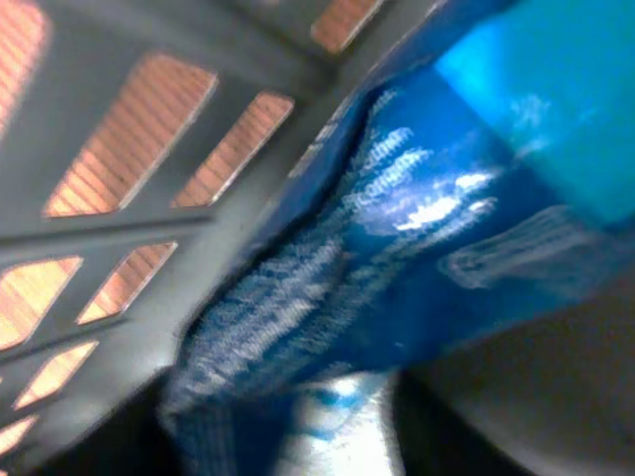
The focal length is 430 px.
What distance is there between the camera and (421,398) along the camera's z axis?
0.078m

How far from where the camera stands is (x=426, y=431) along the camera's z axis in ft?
0.230

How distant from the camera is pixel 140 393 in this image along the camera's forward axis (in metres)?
0.076

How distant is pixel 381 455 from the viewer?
0.352 ft

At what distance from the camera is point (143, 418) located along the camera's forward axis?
70 mm

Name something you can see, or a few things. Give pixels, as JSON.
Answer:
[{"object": "packet", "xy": [412, 238]}]
